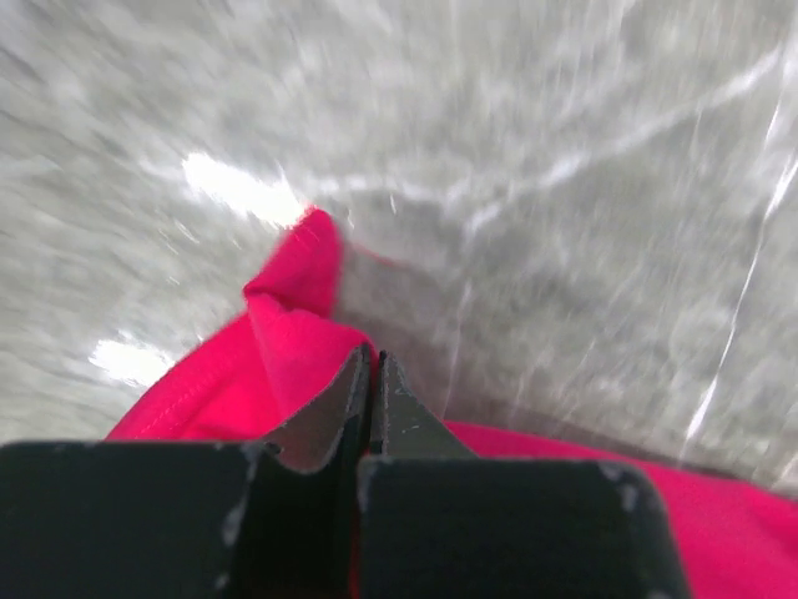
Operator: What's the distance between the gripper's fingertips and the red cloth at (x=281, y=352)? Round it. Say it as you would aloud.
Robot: Five centimetres
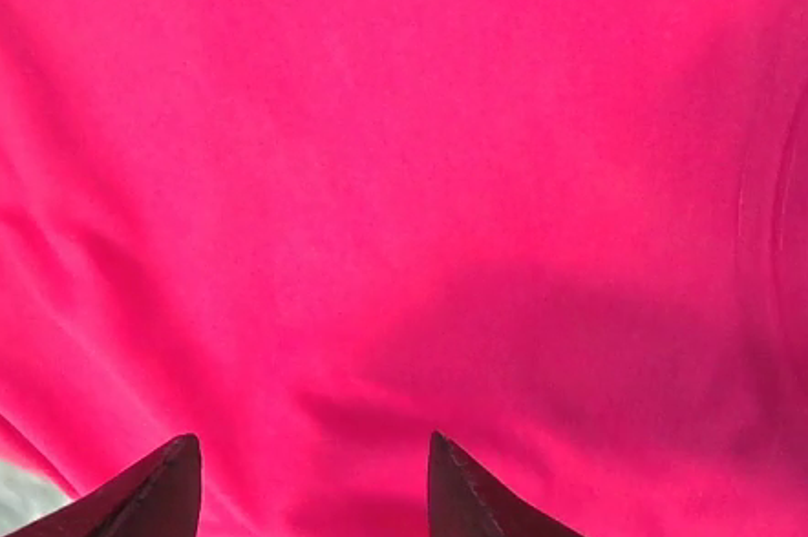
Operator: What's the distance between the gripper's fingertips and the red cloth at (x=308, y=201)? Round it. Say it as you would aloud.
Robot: Six centimetres
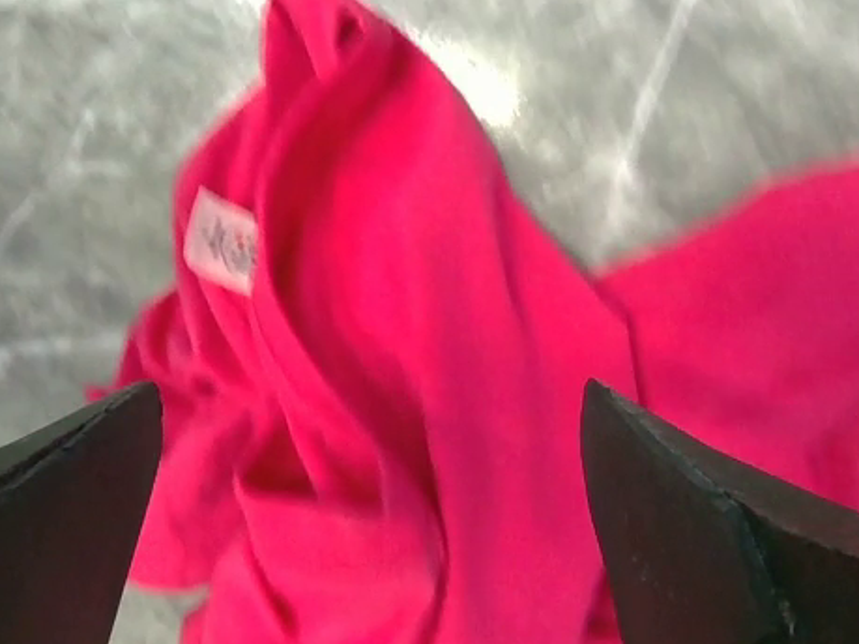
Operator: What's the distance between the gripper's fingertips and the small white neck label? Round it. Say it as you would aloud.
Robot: Twelve centimetres
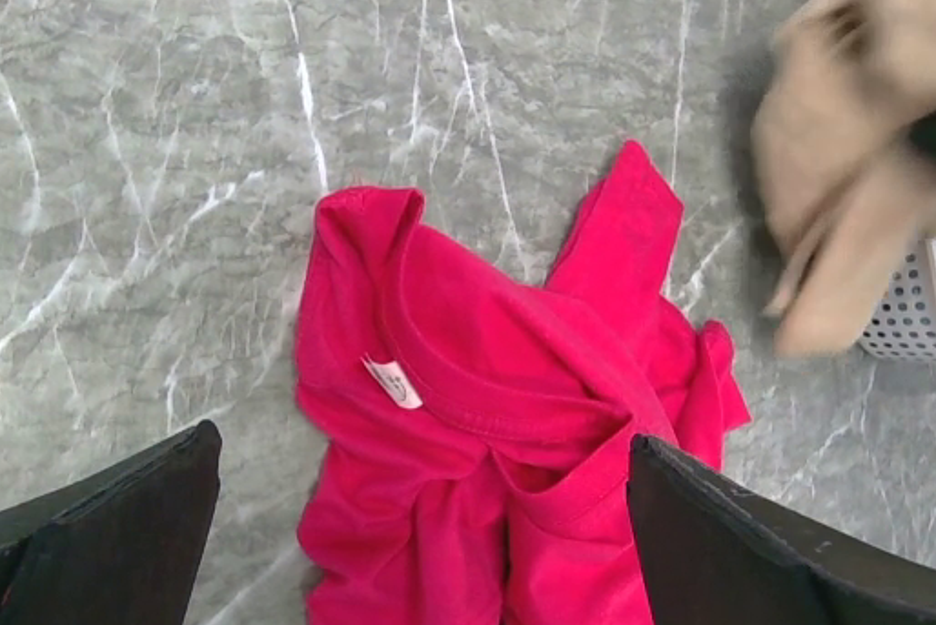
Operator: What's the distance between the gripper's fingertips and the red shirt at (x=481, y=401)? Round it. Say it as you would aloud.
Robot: Seventeen centimetres
